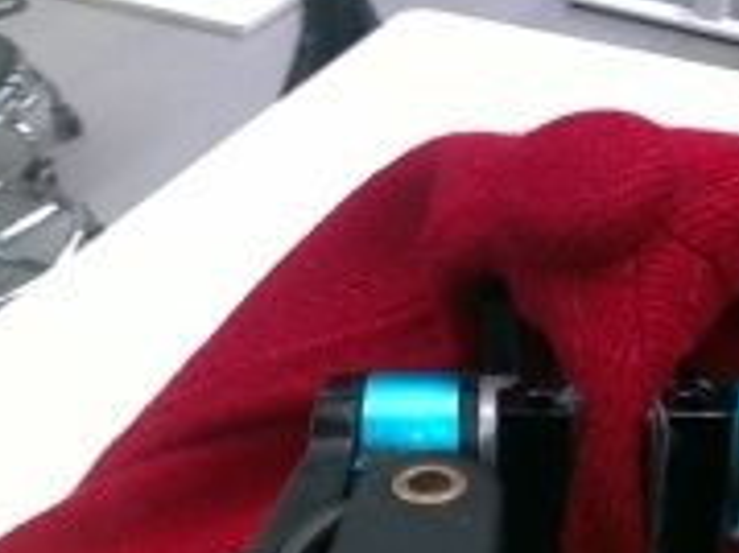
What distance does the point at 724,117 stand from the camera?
614 millimetres

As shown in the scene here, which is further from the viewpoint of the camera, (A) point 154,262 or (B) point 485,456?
(A) point 154,262

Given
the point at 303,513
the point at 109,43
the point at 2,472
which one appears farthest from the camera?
the point at 109,43

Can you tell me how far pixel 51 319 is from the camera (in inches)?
20.75

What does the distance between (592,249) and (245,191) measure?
53.0 centimetres

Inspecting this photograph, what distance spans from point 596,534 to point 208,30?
2.347 metres

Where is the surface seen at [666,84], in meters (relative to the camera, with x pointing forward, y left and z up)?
(0.661, -0.226, 0.146)

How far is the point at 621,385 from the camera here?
80 millimetres

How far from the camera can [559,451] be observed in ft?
0.268

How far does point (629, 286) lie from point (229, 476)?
60 mm

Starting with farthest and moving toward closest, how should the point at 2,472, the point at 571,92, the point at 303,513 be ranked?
the point at 571,92 > the point at 2,472 > the point at 303,513

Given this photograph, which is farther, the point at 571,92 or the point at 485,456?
the point at 571,92

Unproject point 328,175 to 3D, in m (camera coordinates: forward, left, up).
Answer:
(0.595, 0.024, 0.066)

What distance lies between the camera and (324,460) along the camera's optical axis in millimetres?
82

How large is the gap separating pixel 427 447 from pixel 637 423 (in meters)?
0.020

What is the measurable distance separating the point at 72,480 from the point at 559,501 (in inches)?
14.98

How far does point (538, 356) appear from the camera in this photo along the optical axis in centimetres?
9.3

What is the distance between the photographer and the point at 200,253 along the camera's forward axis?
0.541 metres

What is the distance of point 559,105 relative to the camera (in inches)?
25.67

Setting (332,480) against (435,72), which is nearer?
(332,480)

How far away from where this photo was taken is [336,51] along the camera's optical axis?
5.209ft

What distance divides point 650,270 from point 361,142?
552mm

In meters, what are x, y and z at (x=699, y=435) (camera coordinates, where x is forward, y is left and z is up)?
(0.079, -0.031, -0.015)
